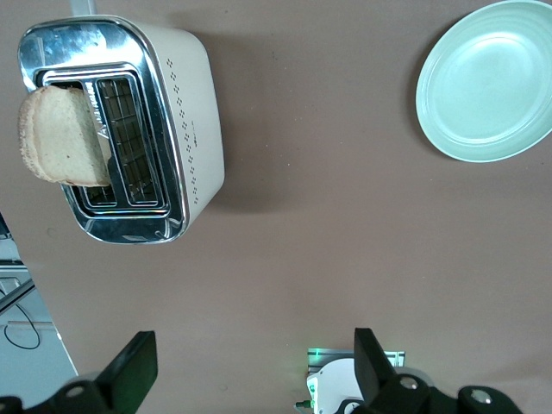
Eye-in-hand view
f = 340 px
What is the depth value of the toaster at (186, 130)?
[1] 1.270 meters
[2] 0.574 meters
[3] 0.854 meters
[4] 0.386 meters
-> 4
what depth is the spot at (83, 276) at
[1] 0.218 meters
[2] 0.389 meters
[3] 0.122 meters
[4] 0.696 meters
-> 4
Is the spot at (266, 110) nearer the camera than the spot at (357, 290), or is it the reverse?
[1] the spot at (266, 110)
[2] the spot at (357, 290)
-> 1
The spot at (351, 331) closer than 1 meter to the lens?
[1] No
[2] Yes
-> 2
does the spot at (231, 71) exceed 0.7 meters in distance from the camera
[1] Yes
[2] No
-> 2
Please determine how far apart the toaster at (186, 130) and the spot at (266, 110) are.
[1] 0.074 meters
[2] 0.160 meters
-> 2
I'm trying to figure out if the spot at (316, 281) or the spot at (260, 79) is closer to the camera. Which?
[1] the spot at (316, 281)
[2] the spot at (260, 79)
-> 2
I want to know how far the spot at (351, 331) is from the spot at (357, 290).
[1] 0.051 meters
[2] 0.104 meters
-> 2
